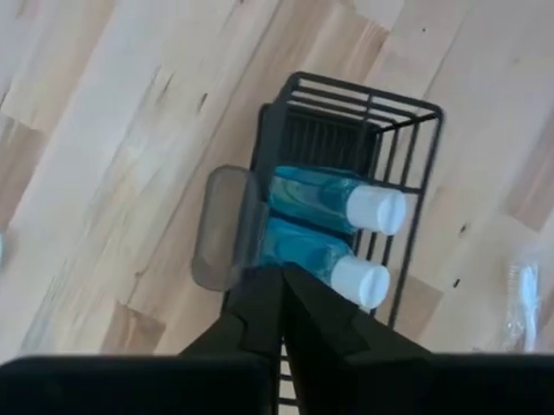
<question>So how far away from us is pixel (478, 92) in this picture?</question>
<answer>roughly 28.5 cm</answer>
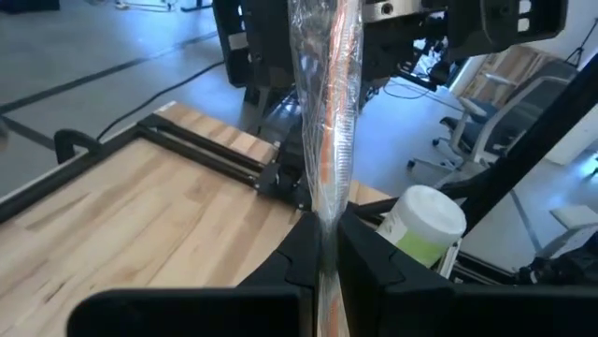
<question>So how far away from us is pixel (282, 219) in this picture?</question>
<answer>roughly 65.5 cm</answer>
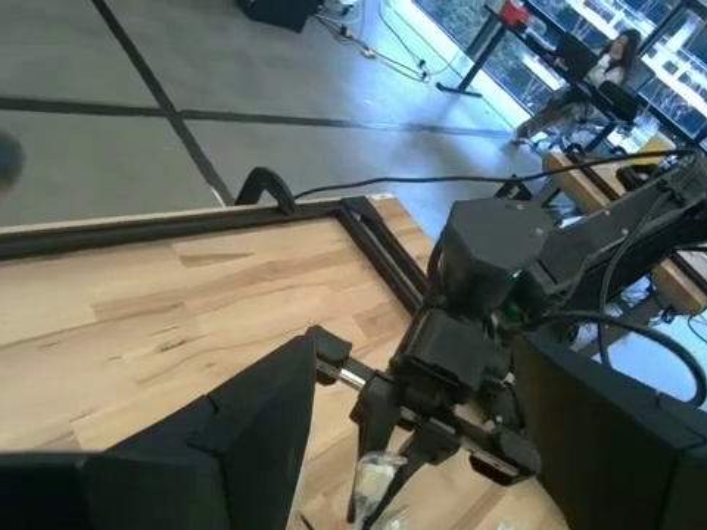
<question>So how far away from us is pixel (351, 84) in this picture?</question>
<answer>roughly 365.1 cm</answer>
